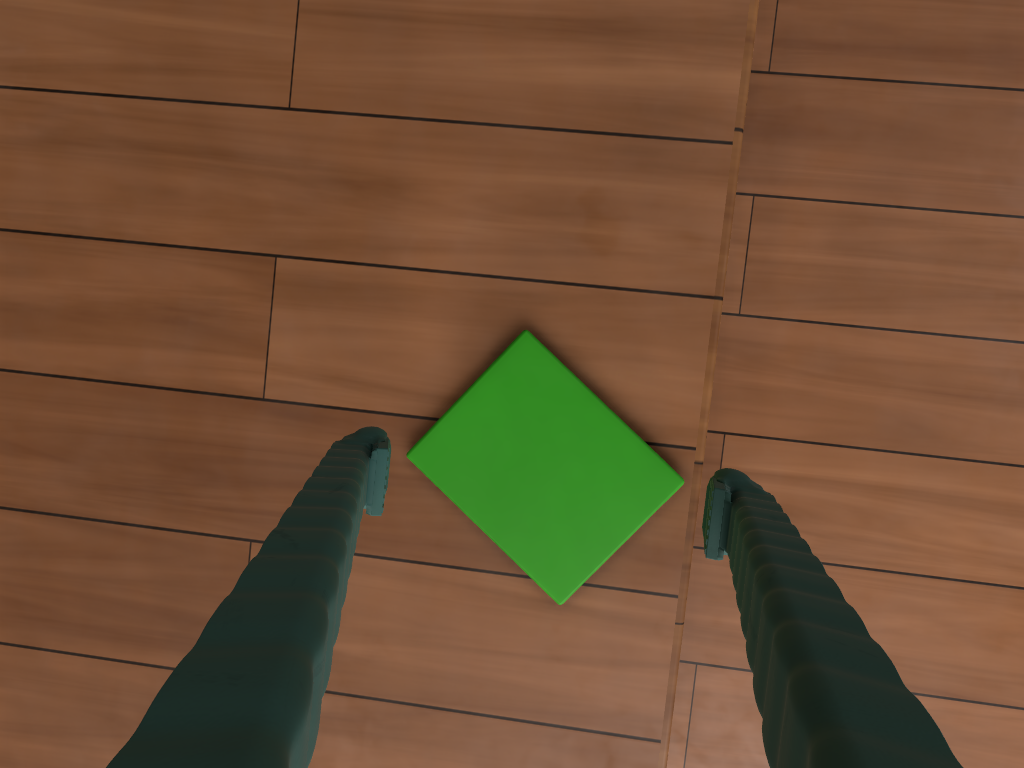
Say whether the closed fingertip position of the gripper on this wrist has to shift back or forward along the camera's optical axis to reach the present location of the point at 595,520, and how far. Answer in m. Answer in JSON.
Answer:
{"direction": "forward", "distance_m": 0.048}

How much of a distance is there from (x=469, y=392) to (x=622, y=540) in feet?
0.505

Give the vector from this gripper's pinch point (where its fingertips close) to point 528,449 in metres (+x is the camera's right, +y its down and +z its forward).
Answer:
(-0.008, -0.015, 0.050)

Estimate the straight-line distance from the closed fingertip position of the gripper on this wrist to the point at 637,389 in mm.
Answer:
106

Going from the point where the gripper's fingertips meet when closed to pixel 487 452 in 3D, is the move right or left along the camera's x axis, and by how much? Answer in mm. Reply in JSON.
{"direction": "left", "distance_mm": 38}

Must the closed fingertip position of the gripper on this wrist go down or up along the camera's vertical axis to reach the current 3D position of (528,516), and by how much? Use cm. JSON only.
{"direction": "down", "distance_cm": 3.4}

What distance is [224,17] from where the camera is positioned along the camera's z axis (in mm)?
358

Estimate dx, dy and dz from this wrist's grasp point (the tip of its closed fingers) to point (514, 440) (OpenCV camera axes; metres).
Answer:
(-0.018, -0.021, 0.050)

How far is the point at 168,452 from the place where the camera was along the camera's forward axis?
1.216 ft

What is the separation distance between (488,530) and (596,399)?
0.124 metres

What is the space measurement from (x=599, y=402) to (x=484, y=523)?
122mm

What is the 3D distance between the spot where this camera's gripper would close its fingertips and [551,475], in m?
0.050

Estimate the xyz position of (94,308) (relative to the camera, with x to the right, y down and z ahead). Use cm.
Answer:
(-32.6, -5.9, 37.1)

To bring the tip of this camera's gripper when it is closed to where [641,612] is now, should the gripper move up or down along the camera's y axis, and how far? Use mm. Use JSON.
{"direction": "down", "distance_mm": 107}

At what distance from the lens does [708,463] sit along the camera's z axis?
1.457ft

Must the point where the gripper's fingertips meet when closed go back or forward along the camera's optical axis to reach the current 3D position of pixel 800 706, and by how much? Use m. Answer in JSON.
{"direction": "back", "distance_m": 0.207}

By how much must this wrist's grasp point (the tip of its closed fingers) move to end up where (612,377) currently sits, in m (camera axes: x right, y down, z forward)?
(0.054, -0.067, 0.052)

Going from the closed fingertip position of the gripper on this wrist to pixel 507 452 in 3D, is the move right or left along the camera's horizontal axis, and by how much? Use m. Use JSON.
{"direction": "left", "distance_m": 0.023}

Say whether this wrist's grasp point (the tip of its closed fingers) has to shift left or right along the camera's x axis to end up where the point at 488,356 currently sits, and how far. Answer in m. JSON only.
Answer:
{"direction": "left", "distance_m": 0.037}

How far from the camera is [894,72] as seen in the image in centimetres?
42.5
